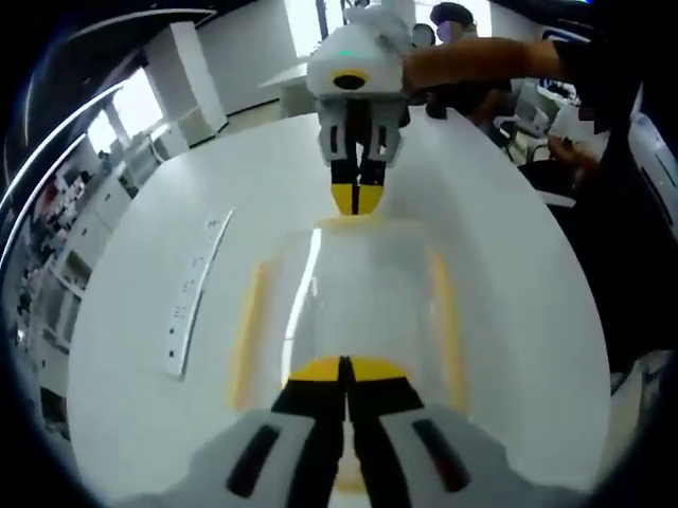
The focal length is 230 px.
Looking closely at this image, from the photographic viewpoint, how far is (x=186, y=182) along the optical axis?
1.605 feet

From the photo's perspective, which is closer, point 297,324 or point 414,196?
point 297,324

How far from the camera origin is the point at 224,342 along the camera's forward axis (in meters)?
0.22

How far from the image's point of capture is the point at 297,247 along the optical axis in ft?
0.94

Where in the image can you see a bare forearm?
[477, 61]

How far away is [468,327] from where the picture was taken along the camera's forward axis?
19.5cm

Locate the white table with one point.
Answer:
(127, 402)

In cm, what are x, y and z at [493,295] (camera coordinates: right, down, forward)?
(17.0, 4.8, 20.8)

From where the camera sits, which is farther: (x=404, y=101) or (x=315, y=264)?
(x=315, y=264)

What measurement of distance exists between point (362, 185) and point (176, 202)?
1.648ft

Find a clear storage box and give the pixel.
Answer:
[350, 302]

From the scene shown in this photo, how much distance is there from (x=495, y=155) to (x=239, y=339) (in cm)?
57.5

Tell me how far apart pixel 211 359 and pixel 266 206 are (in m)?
0.25

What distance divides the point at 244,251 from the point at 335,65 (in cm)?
26.1

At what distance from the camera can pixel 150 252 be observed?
34.0cm

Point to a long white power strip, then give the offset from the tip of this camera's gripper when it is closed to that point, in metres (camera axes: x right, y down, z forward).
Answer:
(192, 298), offset (-0.210, 0.014, 0.135)

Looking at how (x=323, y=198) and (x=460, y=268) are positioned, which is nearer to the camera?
(x=460, y=268)

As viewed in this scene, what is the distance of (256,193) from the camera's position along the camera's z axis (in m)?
0.38

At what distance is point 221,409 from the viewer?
0.558 ft

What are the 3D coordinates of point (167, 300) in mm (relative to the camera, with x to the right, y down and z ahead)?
(-273, 72, 264)

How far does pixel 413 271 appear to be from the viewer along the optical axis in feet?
0.80
